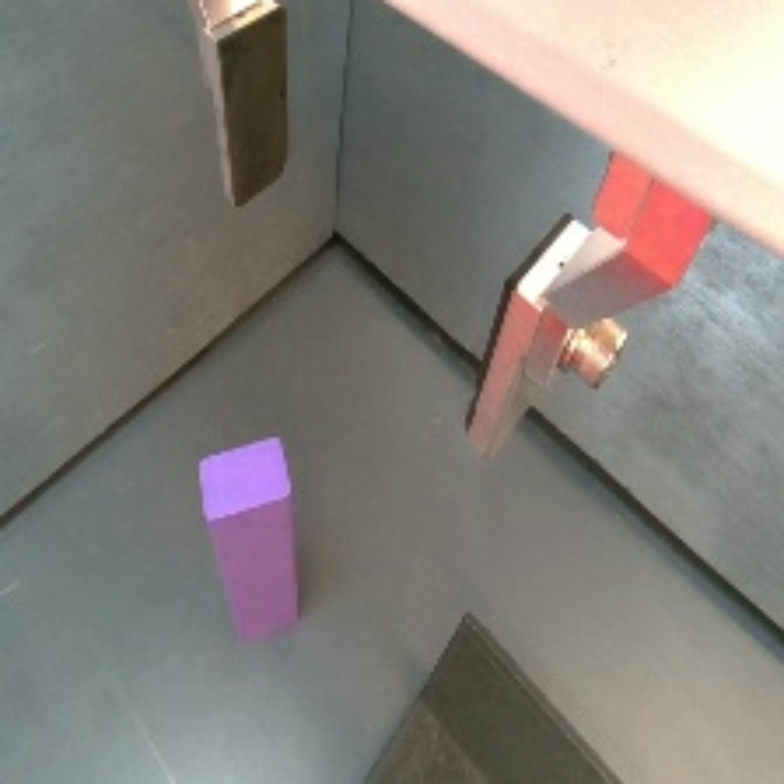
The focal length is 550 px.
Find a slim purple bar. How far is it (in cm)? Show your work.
Location: (246, 491)
Opposite edges: (216, 545), (292, 534)
Span in pixels = √((292 − 216)² + (545 − 534)²) = 77 px
Actual span ≈ 3.0 cm
Depth = focal length × actual span / span in pixels = 550 × 3.0 / 77 = 21.4 cm
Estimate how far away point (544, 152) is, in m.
0.325
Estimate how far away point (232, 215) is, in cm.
36.5
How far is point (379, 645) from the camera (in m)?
0.280
